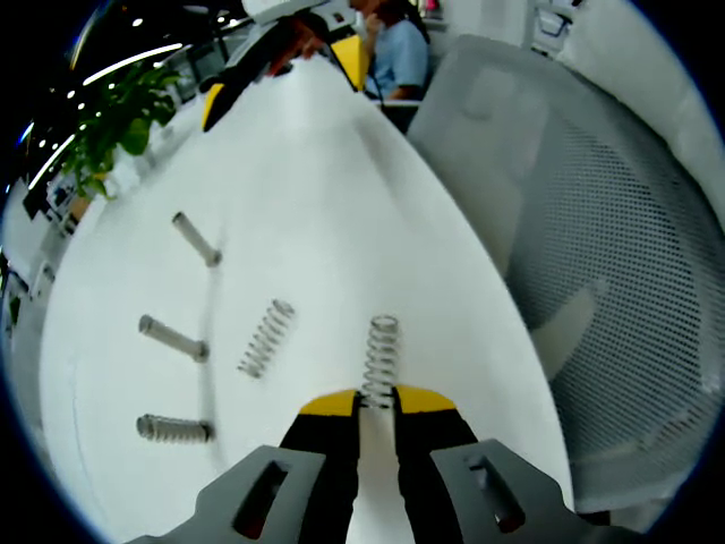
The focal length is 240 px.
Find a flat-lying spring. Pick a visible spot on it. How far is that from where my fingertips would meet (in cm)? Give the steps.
Where the fingertips would meet: at (377, 390), depth: about 11.6 cm
Flat-lying spring: at (382, 346), depth: about 13.4 cm
Forward = object depth - fingertip depth = 13.4 - 11.6 = 1.8 cm
Right of the fingertips: about 0.3 cm
Down from the fingertips: about -1.9 cm
Distance = sqrt(forward^2 + right^2 + down^2) = sqrt(1.8^2 + 0.3^2 + (-1.9)^2) = 2.6 cm
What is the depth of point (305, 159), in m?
0.245
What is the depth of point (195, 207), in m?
0.225
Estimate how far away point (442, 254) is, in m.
0.166
